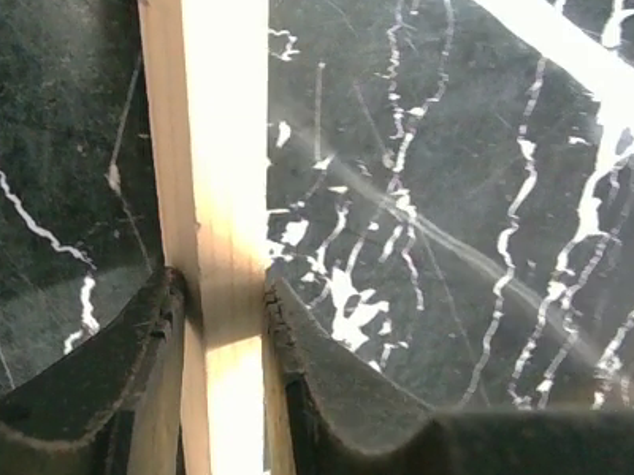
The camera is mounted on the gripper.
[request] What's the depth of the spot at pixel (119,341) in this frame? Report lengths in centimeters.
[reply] Roughly 9.9 cm.
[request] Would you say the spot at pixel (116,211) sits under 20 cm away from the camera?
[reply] Yes
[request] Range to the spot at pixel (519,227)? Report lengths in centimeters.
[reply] Around 23.0 cm.
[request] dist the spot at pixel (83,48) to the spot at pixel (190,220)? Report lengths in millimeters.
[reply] Looks like 38 mm.
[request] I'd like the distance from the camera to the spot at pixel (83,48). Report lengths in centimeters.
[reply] Estimated at 11.7 cm.
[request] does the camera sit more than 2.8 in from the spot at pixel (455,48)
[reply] Yes
